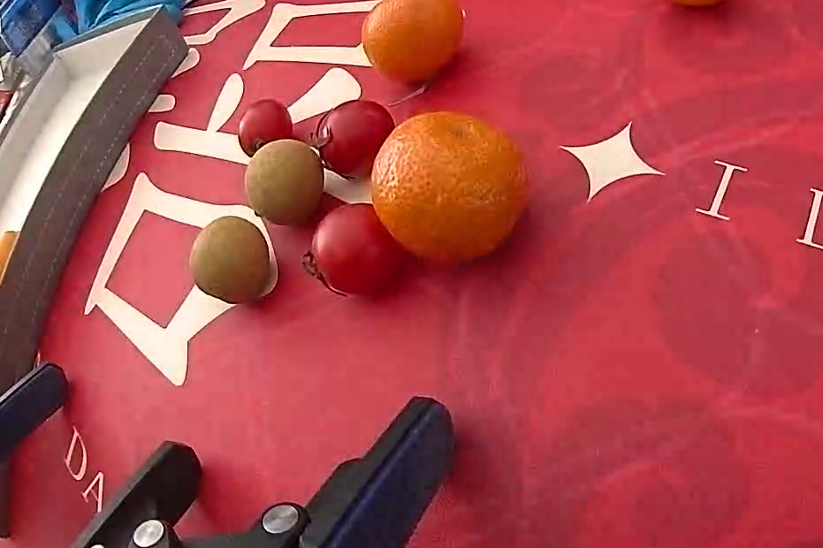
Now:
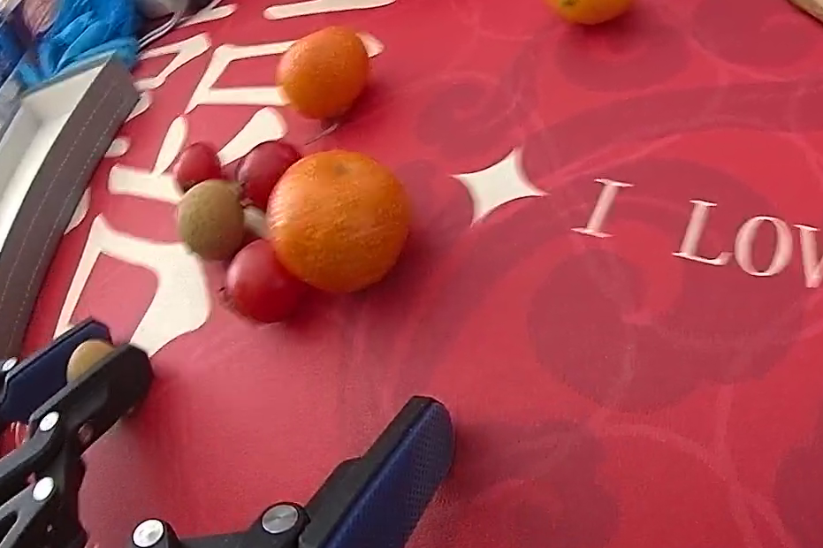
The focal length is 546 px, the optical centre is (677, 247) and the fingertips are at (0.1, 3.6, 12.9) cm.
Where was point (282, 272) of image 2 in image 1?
[381, 239]
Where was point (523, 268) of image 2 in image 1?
[646, 246]
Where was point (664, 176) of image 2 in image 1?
[780, 163]
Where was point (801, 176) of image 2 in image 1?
out of view
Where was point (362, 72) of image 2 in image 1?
[456, 36]
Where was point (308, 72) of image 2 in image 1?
[404, 30]
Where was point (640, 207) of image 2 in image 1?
[759, 192]
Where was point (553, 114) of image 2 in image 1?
[664, 93]
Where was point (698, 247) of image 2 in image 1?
[818, 234]
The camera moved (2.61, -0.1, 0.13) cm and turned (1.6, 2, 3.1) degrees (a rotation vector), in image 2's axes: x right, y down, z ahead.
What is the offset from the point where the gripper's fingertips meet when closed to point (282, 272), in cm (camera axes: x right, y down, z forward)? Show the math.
Same point in image 1: (381, 239)
Lens distortion: too large to triangulate
Depth ≈ 11.4 cm
Right of the camera ≈ -10.2 cm
Down from the camera ≈ 0.6 cm
From the fingertips = (right, down, depth) - fingertips = (-10.2, 0.6, 11.4) - (0.1, 3.6, 12.9) = (-10.3, -3.0, -1.5) cm
Between the fingers? no
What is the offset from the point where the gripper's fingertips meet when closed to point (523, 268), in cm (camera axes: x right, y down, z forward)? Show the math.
Same point in image 1: (646, 246)
Lens distortion: small
Without the rotation = (646, 246) rotated by (-1.6, -2, -3.1) degrees = (627, 263)
Disparity in x = 627 - 523 = 104 px
Pixels from centre = 627 - 677 = -50 px
Depth = (focal length * move right - pixels from centre * move ahead) / disparity = (546 * 2.61 - (-50) * 0.13) / 104 = (1425.06 - (-6.5)) / 104 = 1431.56 / 104 = 13.8 cm
Right of the camera = (x - centre x) * depth / focal length = (523 - 677) * 13.8 / 546 = -3.9 cm
Down from the camera = (y - centre y) * depth / focal length = (268 - 247) * 13.8 / 546 = 0.5 cm
From the fingertips = (right, down, depth) - fingertips = (-3.9, 0.5, 13.8) - (0.1, 3.6, 12.9) = (-4.0, -3.1, 0.9) cm
Between the fingers? no
